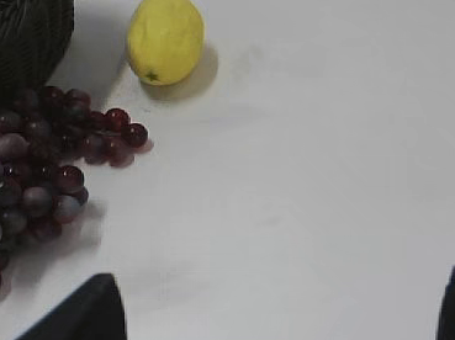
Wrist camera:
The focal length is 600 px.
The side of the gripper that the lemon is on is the left.
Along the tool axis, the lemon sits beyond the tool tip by 37.9 centimetres.
